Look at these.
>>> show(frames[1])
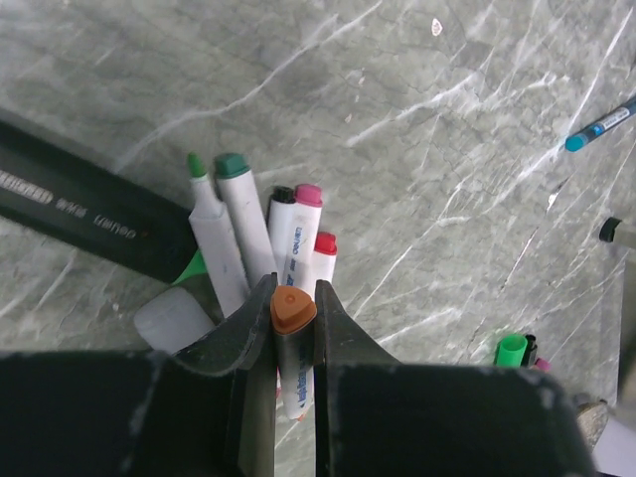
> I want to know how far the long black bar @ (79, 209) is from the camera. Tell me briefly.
About 114 mm.
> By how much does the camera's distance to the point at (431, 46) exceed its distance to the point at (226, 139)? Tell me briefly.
About 32 mm further away.
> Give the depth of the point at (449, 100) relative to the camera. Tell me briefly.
194 mm from the camera.
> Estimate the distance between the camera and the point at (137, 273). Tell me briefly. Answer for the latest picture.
Roughly 145 mm from the viewpoint.
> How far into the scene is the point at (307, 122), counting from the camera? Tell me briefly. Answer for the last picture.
Estimated at 158 mm.
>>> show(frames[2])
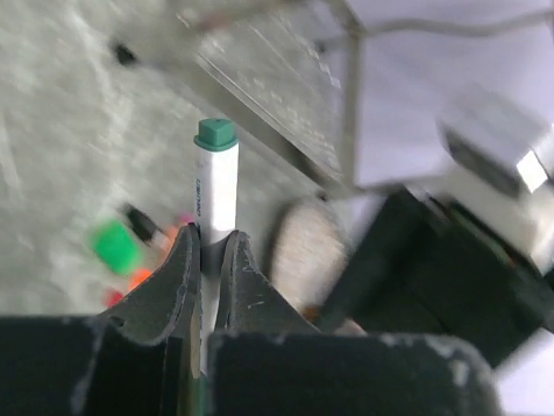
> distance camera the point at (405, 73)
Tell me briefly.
The camera is 760 mm from the point at (405, 73).
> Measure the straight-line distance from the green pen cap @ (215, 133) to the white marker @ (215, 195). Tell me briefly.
Just about 19 mm.
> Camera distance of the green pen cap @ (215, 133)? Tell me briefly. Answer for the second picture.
Around 125 mm.
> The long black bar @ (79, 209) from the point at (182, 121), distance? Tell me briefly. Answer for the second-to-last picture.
approx 44 mm
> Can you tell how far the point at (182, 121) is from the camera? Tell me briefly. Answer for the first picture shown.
It's about 133 mm away.
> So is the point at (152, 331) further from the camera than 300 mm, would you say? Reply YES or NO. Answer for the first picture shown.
NO
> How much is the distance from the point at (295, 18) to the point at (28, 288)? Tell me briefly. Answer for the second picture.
They're about 564 mm apart.
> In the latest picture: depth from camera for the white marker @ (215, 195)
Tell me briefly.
It's 132 mm away.
